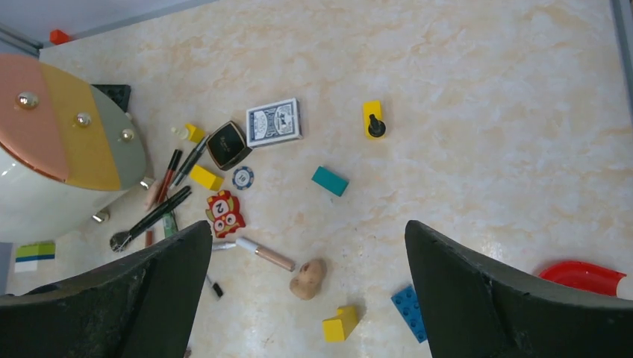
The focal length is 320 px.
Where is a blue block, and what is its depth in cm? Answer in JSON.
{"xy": [324, 177], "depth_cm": 48.3}
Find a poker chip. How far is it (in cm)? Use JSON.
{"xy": [242, 174], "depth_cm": 53.8}
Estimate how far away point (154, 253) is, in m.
0.097
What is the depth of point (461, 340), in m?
0.094
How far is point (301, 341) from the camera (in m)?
0.468
